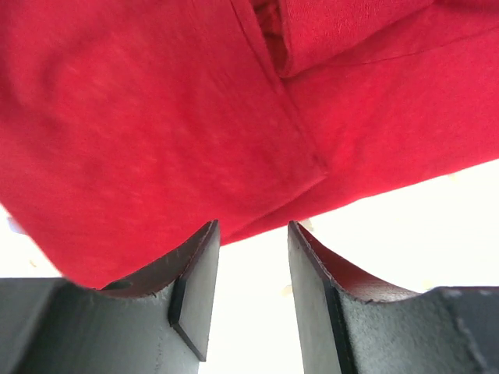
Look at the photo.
[request] am i left of the red cloth seen at (172, 125)
Answer in JSON.
[reply] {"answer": false}
[request] How far in front of the tool tip does the red cloth seen at (172, 125) sit along the approach axis, ignoring sideways offset in inches? Answer in JSON.
[reply] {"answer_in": 2.7}
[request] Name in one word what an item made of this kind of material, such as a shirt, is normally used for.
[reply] Wearing
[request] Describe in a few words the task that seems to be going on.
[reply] Handling or folding fabric
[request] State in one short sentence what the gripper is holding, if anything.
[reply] The gripper is not holding anything between its fingers.
